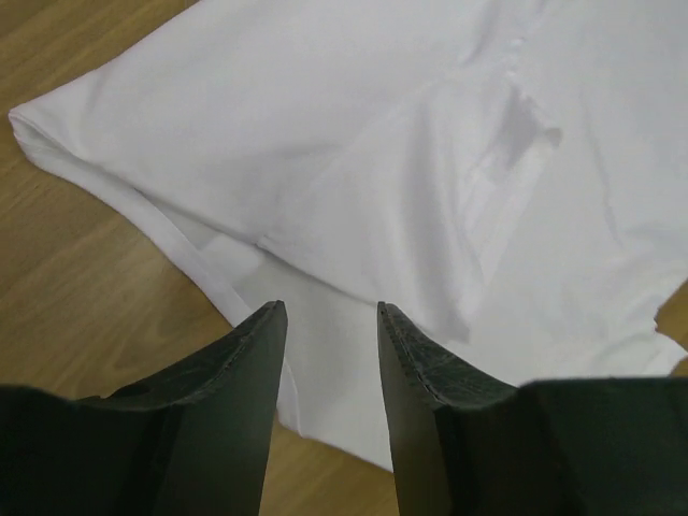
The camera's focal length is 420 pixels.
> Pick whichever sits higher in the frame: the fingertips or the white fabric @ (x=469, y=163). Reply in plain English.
In the frame, the white fabric @ (x=469, y=163) appears higher than the fingertips.
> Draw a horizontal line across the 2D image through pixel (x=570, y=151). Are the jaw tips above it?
No.
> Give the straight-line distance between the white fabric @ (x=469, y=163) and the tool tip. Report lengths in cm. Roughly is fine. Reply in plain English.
15 cm away.
